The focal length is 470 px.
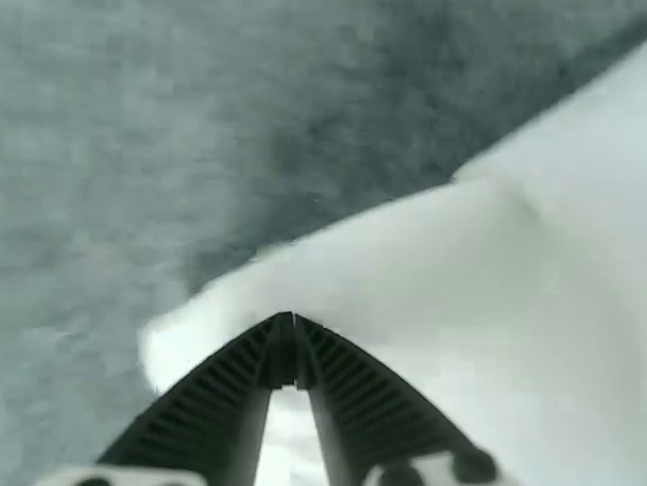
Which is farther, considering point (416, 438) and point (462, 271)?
point (462, 271)

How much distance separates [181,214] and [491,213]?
9.5 centimetres

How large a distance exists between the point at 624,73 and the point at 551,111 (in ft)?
0.069

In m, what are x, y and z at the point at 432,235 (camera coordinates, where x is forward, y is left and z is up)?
(0.133, -0.031, 0.002)

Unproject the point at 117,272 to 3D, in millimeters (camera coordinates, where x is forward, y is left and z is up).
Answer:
(157, 68, -10)

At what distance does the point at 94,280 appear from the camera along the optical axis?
15.8cm

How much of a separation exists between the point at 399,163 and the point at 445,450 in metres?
0.085

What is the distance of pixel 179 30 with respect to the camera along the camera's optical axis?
0.146m

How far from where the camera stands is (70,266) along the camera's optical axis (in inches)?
6.25

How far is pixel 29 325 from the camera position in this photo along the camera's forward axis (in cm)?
16.3

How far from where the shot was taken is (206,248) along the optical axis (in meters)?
0.152

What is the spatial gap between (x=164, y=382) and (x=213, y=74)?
0.330ft

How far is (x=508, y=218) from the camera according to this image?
0.131 meters

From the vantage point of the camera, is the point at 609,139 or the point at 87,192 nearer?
the point at 609,139

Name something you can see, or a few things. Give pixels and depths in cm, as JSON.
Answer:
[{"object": "white shirt", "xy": [461, 285], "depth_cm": 13.4}]

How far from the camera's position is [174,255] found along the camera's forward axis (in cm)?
15.4

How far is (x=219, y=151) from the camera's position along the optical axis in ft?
0.486

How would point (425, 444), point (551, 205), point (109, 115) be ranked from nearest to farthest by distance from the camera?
1. point (425, 444)
2. point (551, 205)
3. point (109, 115)
